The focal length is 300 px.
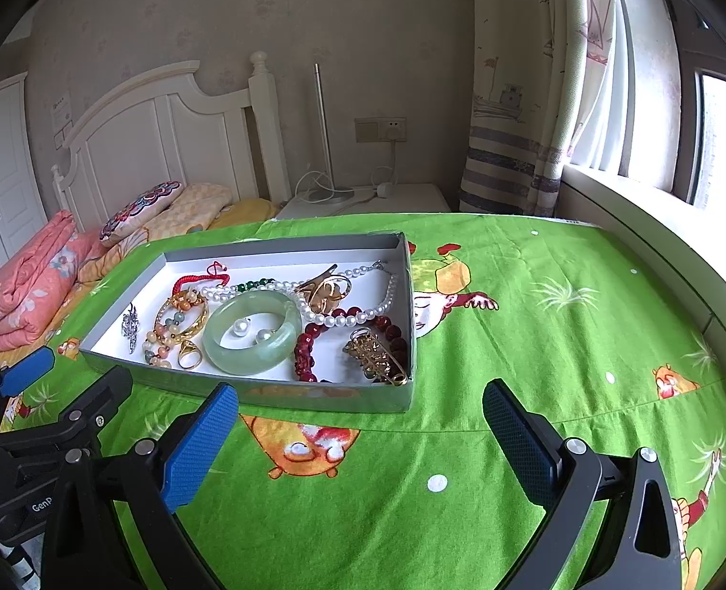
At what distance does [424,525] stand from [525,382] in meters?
0.109

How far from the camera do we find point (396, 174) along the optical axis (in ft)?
3.251

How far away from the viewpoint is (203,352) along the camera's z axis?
209mm

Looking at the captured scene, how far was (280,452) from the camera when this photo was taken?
14.5 centimetres

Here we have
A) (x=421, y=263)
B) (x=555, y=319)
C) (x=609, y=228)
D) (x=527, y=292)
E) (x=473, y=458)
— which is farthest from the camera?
(x=609, y=228)

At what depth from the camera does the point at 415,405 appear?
164 millimetres

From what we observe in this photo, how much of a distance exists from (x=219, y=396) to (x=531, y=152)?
29.98 inches

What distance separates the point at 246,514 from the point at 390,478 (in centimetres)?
7.9

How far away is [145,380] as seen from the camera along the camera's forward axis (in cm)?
17.4

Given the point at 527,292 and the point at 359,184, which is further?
the point at 359,184

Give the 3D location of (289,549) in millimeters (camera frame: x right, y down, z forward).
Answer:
(-35, 121, 99)

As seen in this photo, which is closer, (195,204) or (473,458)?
(473,458)

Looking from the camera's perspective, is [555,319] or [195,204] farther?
[195,204]

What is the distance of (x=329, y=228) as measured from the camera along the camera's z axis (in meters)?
0.369

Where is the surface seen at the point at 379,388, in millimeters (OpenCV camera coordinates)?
(8, 47, 144)

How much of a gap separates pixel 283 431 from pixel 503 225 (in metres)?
0.347

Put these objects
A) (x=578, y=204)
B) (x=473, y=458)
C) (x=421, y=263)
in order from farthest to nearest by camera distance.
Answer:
1. (x=578, y=204)
2. (x=421, y=263)
3. (x=473, y=458)

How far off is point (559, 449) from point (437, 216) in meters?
0.348

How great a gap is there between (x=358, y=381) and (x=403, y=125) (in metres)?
0.958

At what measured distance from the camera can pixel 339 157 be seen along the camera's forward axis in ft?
3.167

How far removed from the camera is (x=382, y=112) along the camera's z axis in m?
0.865

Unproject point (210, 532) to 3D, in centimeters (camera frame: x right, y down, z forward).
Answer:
(-8.0, 12.4, 10.1)

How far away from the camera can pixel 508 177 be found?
2.061 ft
